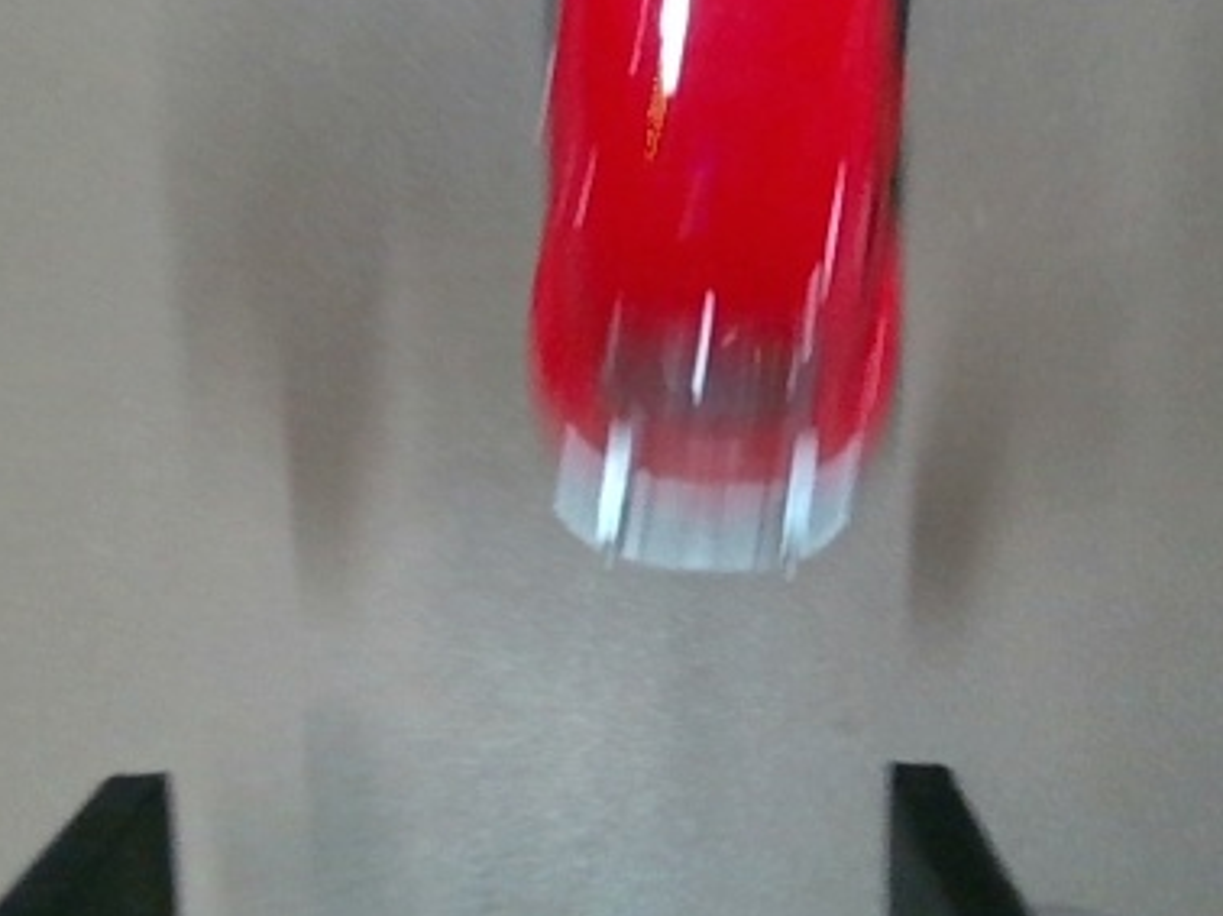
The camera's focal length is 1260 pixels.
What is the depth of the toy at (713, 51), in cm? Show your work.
Real size ≈ 3.7 cm
Opposite edges: (554, 50), (900, 54)
Apparent size = √((900 − 554)² + (54 − 50)²) = 346 px
Distance = focal length × real size / apparent size = 1260 × 3.7 / 346 = 13.5 cm
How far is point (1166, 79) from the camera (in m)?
0.159
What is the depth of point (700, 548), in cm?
14.7
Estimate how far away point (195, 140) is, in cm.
17.1
